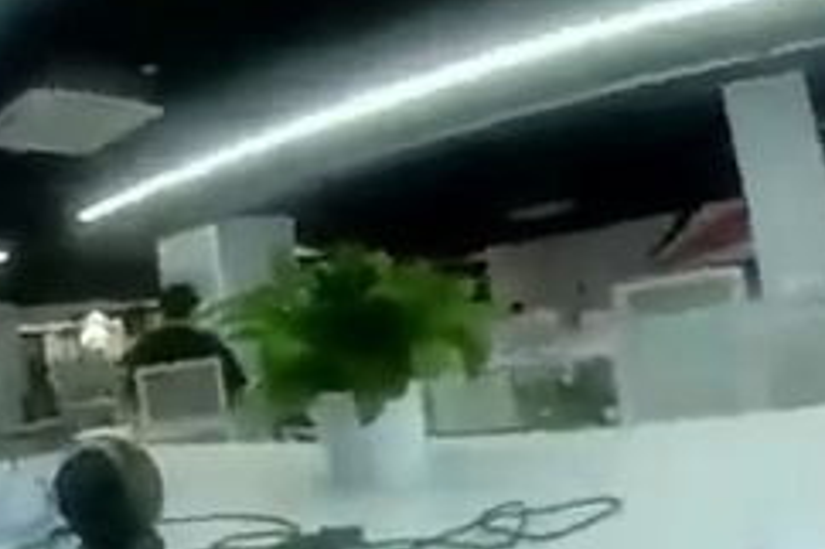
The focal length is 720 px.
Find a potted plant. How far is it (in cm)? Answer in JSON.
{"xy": [346, 329], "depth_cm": 88.3}
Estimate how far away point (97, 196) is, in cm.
511.1
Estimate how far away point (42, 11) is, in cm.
296.1
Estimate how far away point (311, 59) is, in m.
3.919
